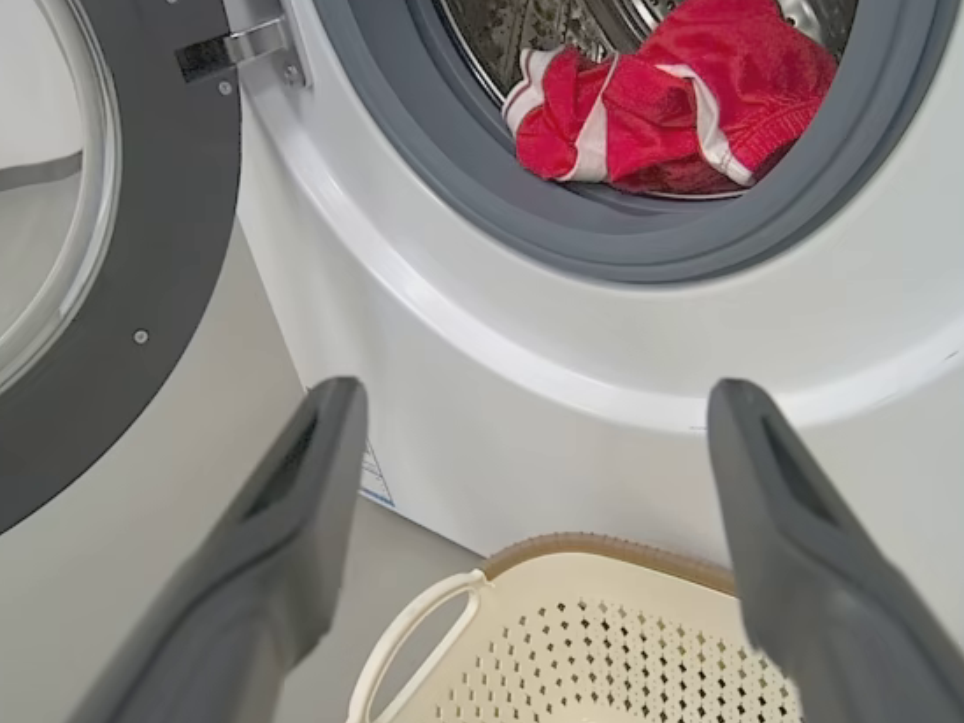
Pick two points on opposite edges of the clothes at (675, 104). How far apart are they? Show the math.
Real size ≈ 17.1 cm
Edges: (524, 166), (820, 46)
Size in the image = √((820 - 524)² + (166 - 46)²) = 319 px
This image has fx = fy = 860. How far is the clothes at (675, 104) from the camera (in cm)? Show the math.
Distance = focal length × real size / size in the image = 860 × 17.1 / 319 = 46.1 cm
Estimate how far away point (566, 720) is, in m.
0.540
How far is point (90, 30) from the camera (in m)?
0.439
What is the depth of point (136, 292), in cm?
49.9
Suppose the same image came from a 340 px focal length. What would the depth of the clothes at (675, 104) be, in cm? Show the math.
Distance = focal length × real size / size in the image = 340 × 17.1 / 319 = 18.2 cm
